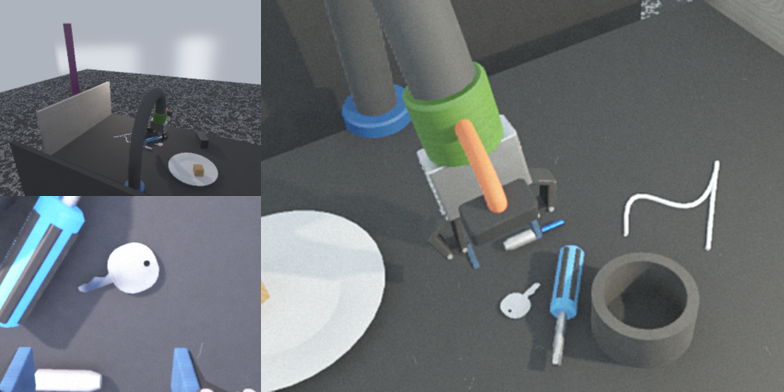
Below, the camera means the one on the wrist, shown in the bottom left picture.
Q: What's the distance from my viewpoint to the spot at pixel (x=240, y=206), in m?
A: 0.166
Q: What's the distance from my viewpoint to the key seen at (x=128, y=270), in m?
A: 0.179
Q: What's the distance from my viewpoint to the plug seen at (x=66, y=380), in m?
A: 0.196
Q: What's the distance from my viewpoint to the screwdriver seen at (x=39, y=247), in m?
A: 0.157
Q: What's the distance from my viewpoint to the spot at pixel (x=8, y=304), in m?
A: 0.168
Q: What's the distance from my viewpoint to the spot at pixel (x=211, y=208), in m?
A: 0.168
